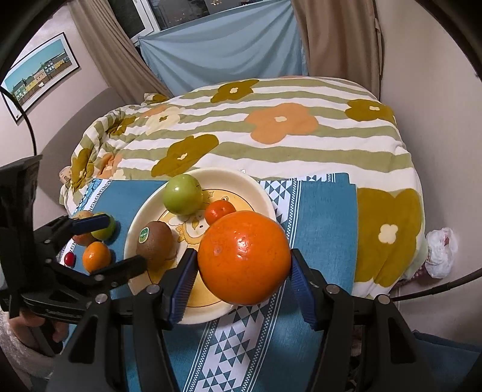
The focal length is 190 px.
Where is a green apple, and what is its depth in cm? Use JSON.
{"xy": [183, 192], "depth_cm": 21.8}
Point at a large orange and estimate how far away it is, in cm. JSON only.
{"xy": [243, 253], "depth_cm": 9.4}
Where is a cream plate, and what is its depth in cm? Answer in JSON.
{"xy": [226, 184], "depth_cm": 24.9}
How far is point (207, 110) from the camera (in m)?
0.873
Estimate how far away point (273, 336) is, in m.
0.145
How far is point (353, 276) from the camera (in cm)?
14.9
